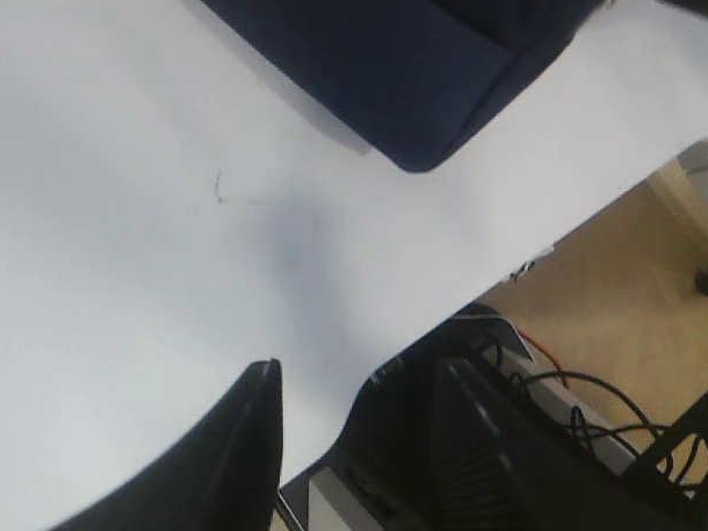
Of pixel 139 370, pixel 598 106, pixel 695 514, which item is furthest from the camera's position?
pixel 695 514

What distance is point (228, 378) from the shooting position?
0.367 metres

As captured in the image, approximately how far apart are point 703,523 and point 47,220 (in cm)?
57.5

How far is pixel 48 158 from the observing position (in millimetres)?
344

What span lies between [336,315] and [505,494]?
1.015 ft

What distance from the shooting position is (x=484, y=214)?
0.407 metres

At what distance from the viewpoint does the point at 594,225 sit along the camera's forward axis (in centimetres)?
131.1

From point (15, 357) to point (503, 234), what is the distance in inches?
12.71

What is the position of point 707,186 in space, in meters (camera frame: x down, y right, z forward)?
(-0.171, 0.763, 1.249)

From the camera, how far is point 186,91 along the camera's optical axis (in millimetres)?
363

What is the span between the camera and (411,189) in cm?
39.6

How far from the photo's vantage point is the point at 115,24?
0.354 meters

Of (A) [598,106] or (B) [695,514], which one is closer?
(A) [598,106]

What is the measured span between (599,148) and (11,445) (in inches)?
17.27

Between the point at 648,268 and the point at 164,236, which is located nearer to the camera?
the point at 164,236

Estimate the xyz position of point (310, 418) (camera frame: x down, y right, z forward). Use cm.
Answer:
(10.1, -2.9, 38.0)

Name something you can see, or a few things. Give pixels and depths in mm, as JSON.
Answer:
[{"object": "bag", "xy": [409, 62], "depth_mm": 253}]

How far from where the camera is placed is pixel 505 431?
0.089 meters
